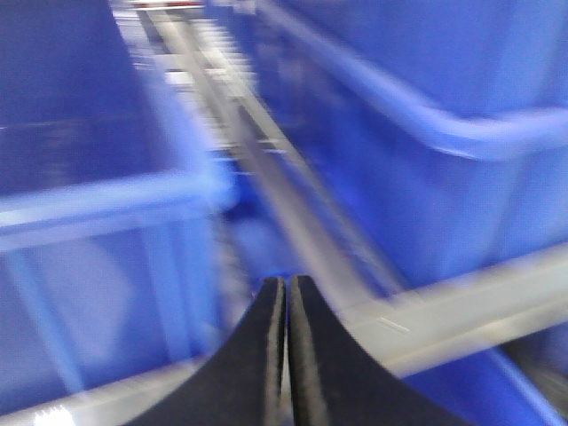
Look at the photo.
Tell me how far into the scene the metal rail at [293, 222] sits, measured from the camera. Use cm.
About 49.1 cm.
Depth reading at the spot at [143, 343] in cm?
31.3 cm, roughly.
What's farther from the viewpoint: the spot at [407, 253] or the spot at [214, 386]?
The spot at [407, 253] is the more distant one.
